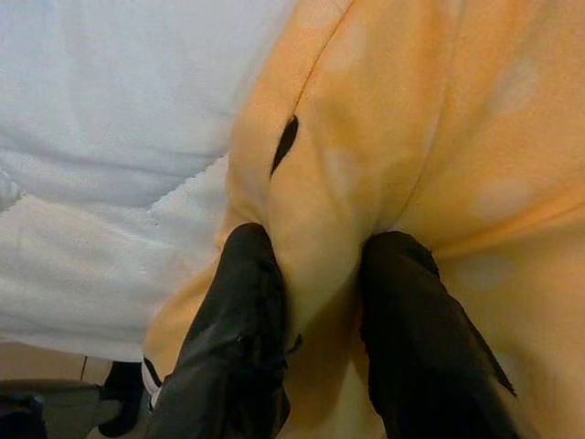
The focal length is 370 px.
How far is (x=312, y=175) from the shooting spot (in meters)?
0.07

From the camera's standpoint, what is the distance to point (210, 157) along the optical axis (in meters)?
0.11

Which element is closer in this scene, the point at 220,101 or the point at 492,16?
the point at 492,16

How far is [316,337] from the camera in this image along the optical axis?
7.8cm

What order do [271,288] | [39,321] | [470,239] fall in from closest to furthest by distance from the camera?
[271,288], [470,239], [39,321]

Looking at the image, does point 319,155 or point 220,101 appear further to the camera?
point 220,101

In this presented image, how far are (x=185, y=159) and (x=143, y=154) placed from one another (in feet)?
0.04

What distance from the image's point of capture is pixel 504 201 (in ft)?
0.27

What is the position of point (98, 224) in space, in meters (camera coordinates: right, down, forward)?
(-0.066, 0.002, 0.126)

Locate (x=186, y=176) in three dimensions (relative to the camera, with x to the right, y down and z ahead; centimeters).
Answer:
(-3.2, -1.2, 11.2)

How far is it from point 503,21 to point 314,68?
1.48 inches

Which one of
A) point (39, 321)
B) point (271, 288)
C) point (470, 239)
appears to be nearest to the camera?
point (271, 288)

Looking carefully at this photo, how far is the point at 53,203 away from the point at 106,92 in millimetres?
46

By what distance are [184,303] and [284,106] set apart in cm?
7.6

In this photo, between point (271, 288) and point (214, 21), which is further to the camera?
point (214, 21)

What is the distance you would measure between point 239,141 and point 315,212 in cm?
2.8

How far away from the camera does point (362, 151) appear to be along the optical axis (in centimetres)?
7.1

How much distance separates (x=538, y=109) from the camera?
0.252 feet

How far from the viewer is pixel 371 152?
0.236ft

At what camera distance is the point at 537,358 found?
84 millimetres

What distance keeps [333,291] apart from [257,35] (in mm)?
64

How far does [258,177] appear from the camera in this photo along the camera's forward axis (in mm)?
84

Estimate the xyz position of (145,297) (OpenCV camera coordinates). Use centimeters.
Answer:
(-5.2, 2.8, 13.3)
